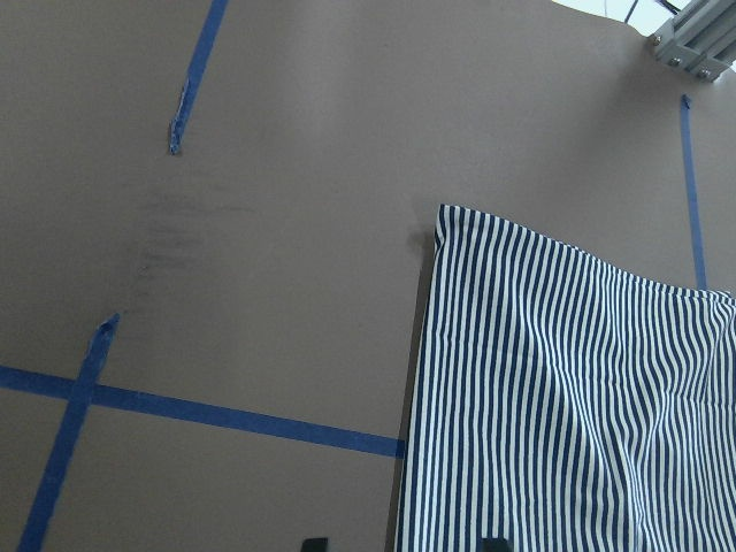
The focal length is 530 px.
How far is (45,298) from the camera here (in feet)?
0.91

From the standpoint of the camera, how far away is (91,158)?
0.31 metres

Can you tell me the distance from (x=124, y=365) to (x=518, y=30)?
39.8cm

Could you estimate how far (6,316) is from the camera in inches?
10.63

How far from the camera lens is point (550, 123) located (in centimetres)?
42.5

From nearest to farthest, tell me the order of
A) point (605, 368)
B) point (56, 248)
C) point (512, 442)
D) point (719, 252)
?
point (56, 248), point (512, 442), point (605, 368), point (719, 252)

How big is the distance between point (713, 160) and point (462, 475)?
36.8cm

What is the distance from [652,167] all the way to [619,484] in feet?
0.85

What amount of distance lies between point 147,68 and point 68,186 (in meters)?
0.10

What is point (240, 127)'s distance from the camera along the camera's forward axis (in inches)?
13.58

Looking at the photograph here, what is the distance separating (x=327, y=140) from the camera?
0.36 m

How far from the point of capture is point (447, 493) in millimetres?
302

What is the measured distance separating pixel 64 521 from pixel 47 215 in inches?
6.23

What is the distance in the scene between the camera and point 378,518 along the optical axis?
11.39 inches

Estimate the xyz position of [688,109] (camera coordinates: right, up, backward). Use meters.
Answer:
(0.288, 0.153, -0.480)

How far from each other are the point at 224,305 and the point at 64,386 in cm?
8.9

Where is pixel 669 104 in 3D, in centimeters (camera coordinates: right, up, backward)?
(26.9, 15.6, -47.6)

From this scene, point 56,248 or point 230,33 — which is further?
point 230,33

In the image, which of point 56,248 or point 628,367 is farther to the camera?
point 628,367

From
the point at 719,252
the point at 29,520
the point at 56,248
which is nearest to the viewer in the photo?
the point at 29,520

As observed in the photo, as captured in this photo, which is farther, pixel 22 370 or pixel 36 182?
pixel 36 182

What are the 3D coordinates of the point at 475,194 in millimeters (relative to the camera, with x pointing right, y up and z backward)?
(76, 60, -382)

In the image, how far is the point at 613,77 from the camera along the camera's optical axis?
0.47 m
